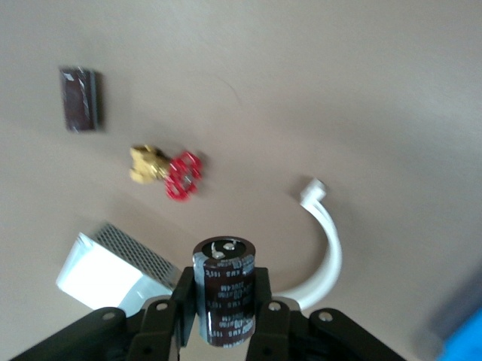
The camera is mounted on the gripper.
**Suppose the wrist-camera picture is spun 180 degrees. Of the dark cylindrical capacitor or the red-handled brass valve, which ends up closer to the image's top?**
The dark cylindrical capacitor.

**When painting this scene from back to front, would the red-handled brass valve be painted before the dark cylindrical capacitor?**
Yes.

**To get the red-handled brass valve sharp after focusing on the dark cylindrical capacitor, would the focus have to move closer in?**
No.

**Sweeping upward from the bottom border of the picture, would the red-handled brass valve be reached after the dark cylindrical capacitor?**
Yes.

